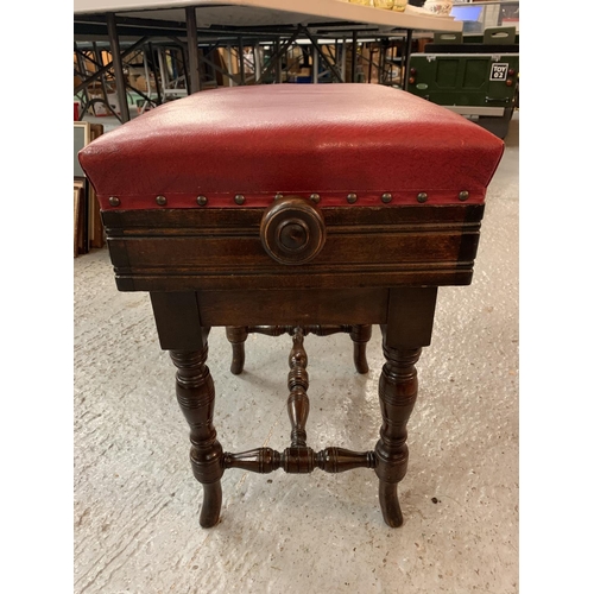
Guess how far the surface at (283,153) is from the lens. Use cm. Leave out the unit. 61.4
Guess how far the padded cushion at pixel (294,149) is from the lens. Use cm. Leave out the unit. 61.3
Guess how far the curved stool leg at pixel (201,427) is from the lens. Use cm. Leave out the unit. 81.4
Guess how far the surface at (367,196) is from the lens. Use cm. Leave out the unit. 63.6
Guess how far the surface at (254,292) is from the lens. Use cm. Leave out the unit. 70.4
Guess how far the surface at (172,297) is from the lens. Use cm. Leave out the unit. 70.5
